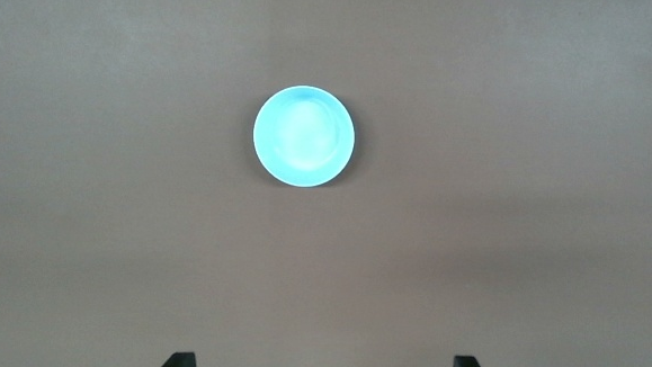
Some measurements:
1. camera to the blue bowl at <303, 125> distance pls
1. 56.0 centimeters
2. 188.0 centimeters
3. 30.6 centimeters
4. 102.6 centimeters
1
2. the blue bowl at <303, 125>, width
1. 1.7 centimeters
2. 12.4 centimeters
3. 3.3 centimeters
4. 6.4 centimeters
2
